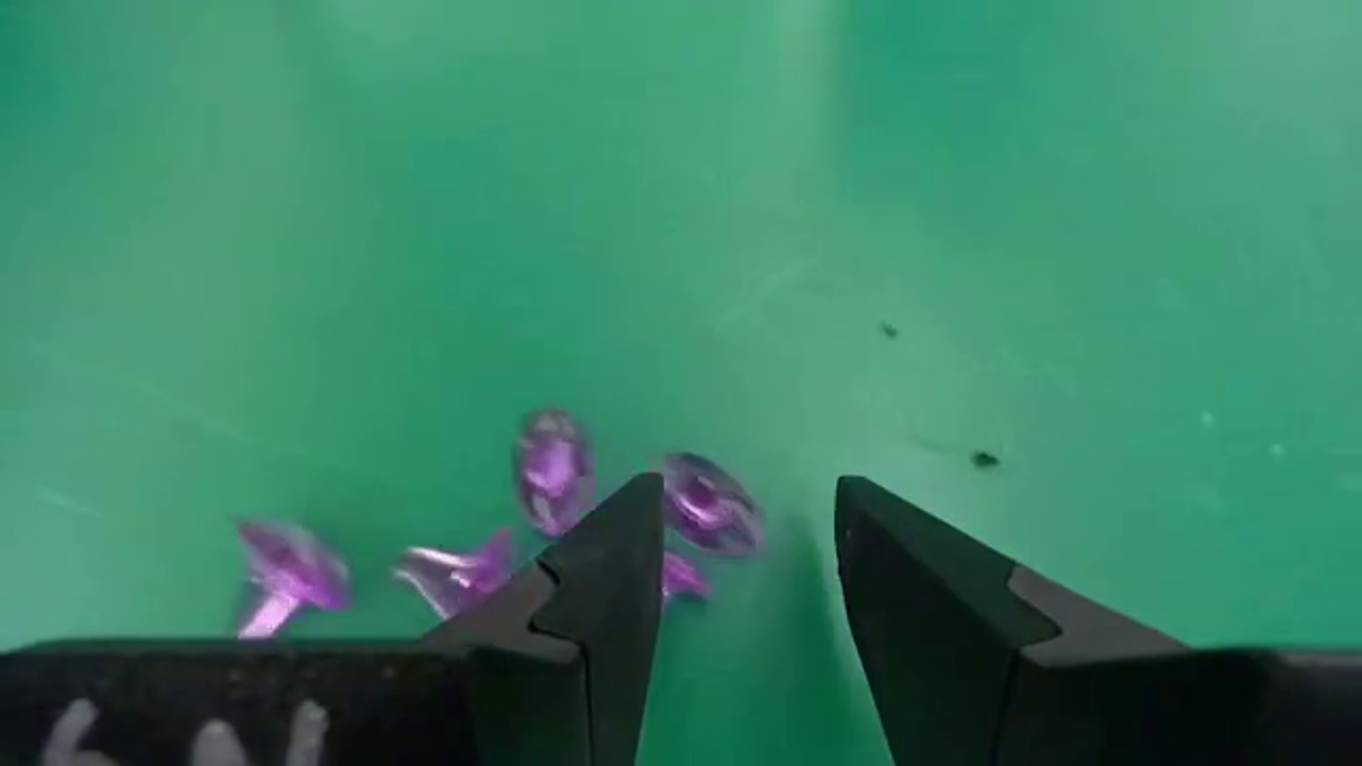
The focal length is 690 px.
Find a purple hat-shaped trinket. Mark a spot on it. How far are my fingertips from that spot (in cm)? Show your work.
Where the fingertips would meet: at (751, 504), depth ≈ 10.9 cm
Purple hat-shaped trinket: at (301, 575), depth ≈ 12.7 cm
Forward = object depth − fingertip depth = 12.7 − 10.9 = 1.8 cm
Right of the fingertips ≈ -8.1 cm
Down from the fingertips ≈ 1.6 cm
Total distance = √(forward² + right² + down²) = √(1.8² + (-8.1)² + 1.6²) = 8.5 cm
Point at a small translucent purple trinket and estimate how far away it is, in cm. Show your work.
Position in the image: (556, 471)
Edge pixels: (516, 473), (592, 473)
Apparent size = 592 − 516 = 76 px
Real size ≈ 1.5 cm
Distance = focal length × real size / apparent size = 690 × 1.5 / 76 = 13.6 cm
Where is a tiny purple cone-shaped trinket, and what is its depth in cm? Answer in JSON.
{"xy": [452, 577], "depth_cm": 12.6}
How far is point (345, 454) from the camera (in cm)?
13.5
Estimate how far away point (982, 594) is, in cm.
6.6
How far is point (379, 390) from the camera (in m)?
0.140
